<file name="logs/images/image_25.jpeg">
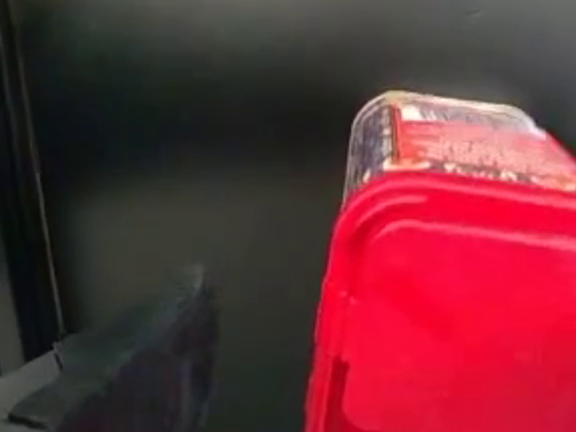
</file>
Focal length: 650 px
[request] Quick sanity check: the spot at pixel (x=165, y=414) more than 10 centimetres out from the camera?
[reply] No
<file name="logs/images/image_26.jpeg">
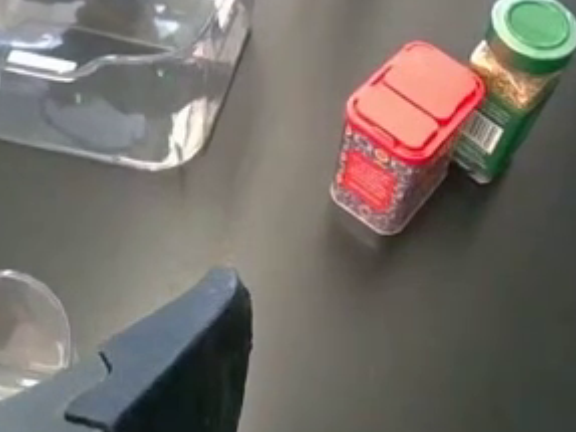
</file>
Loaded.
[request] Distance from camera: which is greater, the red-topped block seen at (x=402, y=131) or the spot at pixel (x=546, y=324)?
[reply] The spot at pixel (x=546, y=324)
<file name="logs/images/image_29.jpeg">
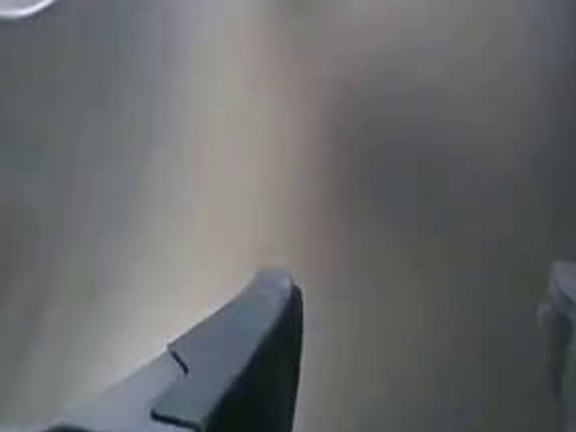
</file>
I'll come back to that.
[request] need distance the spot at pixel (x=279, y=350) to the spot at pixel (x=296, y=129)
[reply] 26.8 centimetres
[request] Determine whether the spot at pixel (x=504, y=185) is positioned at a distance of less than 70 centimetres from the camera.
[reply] Yes
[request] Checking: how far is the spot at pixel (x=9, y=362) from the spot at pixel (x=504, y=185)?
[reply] 24.9 centimetres
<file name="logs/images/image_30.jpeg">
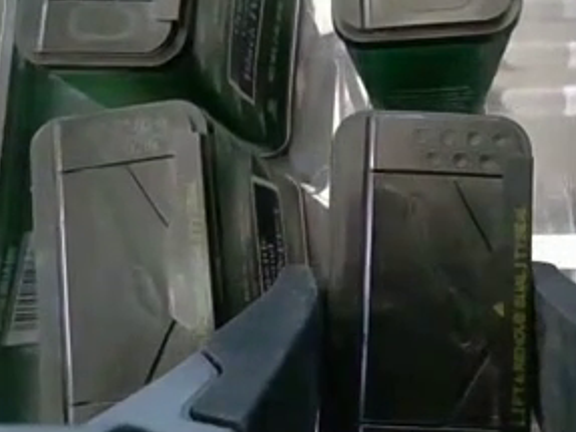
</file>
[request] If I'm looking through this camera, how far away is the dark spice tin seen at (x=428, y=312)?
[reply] 9.2 centimetres
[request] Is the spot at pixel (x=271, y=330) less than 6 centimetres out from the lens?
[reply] No
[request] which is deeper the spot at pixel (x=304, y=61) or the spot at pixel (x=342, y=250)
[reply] The spot at pixel (x=304, y=61)
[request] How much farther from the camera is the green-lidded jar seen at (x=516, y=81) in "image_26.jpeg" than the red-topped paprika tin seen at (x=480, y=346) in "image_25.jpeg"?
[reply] 21.5 centimetres
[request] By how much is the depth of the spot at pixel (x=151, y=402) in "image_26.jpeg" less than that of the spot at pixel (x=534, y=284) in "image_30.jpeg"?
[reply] 2.5 centimetres
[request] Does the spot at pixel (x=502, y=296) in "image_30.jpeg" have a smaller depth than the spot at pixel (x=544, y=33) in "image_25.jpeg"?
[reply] Yes
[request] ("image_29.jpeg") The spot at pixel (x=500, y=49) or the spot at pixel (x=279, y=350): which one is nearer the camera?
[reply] The spot at pixel (x=279, y=350)
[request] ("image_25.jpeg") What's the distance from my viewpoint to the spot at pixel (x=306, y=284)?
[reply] 17.8 centimetres
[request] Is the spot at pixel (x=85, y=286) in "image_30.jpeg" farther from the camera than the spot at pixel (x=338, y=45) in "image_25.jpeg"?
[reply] No
